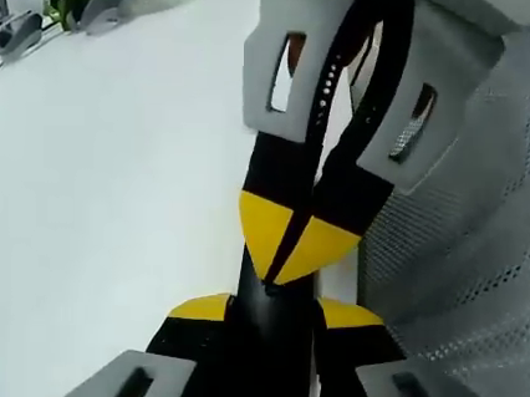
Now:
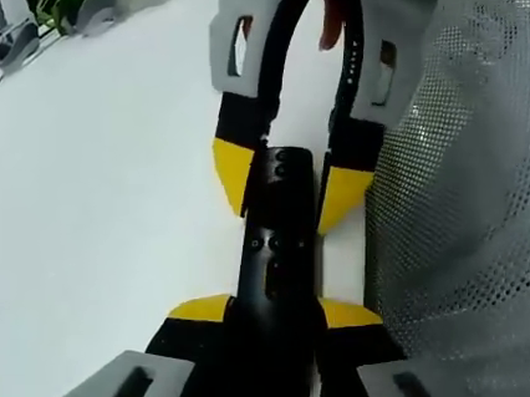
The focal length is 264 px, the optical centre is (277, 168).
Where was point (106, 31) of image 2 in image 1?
[109, 31]
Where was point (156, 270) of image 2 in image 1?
[152, 264]
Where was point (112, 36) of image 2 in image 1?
[115, 37]
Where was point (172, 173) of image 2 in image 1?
[173, 172]
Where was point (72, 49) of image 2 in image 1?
[75, 45]
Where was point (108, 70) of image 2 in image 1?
[111, 69]
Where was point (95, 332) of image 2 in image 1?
[84, 324]
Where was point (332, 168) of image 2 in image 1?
moved
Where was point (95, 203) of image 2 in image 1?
[92, 195]
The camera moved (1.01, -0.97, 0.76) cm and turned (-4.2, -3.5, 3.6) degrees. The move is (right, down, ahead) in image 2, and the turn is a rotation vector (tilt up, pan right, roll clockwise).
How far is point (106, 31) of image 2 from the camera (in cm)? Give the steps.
In image 1: (109, 31)
Lens distortion: too large to triangulate
Estimated depth ≈ 37.8 cm
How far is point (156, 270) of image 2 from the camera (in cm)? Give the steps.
In image 1: (152, 264)
Lens distortion: too large to triangulate
Estimated depth ≈ 13.2 cm
